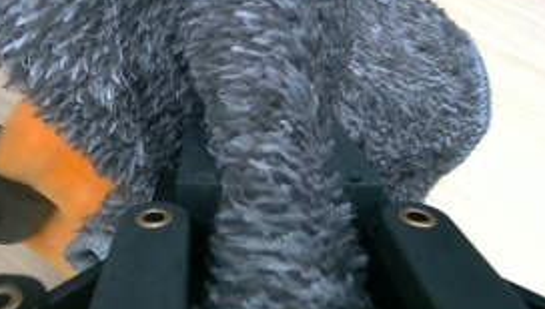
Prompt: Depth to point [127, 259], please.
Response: I'd say 6.2 centimeters.

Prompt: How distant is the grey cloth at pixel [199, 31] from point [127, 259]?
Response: 4.3 centimeters or so.

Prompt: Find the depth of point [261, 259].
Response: 6.8 centimeters from the camera.

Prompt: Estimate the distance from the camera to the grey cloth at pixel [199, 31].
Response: The depth is 7.9 centimeters.

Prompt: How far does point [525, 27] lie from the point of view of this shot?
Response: I'd estimate 34.5 centimeters.

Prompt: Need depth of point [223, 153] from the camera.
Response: Looks like 7.7 centimeters.

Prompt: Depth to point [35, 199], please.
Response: Close to 12.7 centimeters.

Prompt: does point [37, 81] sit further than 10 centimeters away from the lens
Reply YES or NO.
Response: NO

